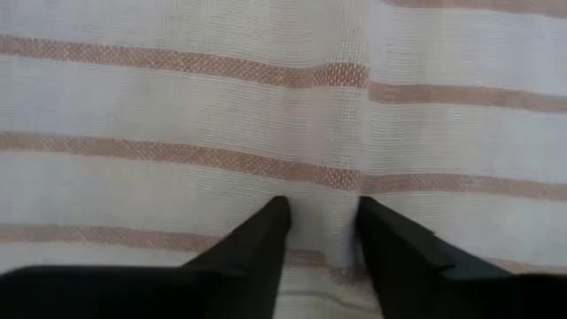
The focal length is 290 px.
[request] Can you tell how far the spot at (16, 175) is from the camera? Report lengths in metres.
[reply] 0.105 metres.
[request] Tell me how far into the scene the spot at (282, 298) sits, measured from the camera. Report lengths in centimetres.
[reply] 10.8 centimetres or so.
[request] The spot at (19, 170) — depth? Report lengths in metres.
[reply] It's about 0.105 metres away.
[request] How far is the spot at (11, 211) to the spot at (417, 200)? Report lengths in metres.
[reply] I'd say 0.150 metres.
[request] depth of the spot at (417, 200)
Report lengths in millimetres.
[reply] Roughly 104 millimetres from the viewpoint.
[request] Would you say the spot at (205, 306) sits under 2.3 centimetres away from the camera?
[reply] no
